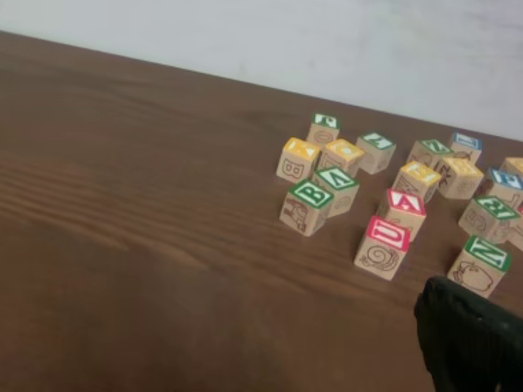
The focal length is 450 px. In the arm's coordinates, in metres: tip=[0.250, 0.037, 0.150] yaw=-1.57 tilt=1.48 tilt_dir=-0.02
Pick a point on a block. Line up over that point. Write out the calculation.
Block: at (403, 209)
Going straight down, the gripper lands: below the picture
Error right in the picture ≈ 0.191 m
Error up in the picture ≈ 0.221 m
Picture right, in the arm's axes = (cos(yaw), sin(yaw)) = (cos(-1.57), sin(-1.57)) = (0.001, -1.000)
Picture up, in the arm's axes = (-sin(yaw), cos(yaw)) = (1.000, 0.001)
Move = error right · picture right + error up · picture up = 0.191 · (0.001, -1.000) + 0.221 · (1.000, 0.001) = (0.221, -0.191) m
New position = tip + move = (0.250, 0.037) + (0.221, -0.191) = (0.471, -0.154) m
Distance to move = √(0.221² + (-0.191)²) = 0.292 m
Lined up before the move (within 0.02 m)? 0.292 ≥ 0.02, so no
